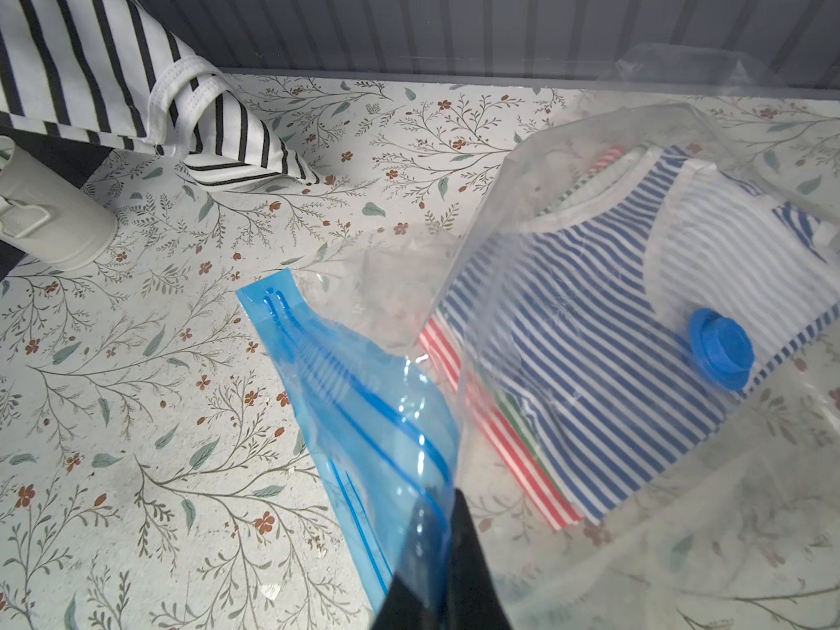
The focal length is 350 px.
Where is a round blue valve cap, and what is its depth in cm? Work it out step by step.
Position in the image: (722, 344)
Endpoints: (706, 377), (733, 320)
Span in pixels = √((733 - 706)² + (377 - 320)²) = 63 px
Physical span ≈ 4.2 cm
Distance = focal length · physical span / span in pixels = 350 · 4.2 / 63 = 23.3 cm
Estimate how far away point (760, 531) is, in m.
0.24
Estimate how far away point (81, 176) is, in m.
0.54
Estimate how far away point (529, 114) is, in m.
0.45
